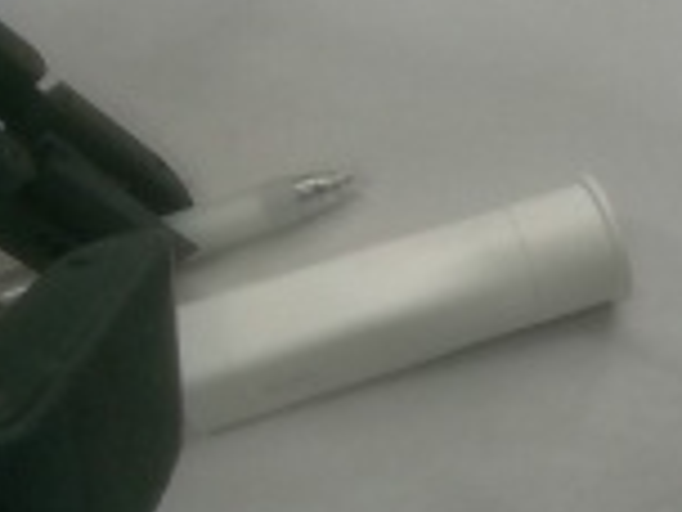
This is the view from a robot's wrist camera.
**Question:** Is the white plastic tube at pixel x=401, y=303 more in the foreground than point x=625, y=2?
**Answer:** Yes.

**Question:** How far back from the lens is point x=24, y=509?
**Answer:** 0.069 metres.

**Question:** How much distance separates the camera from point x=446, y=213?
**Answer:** 0.224 metres.

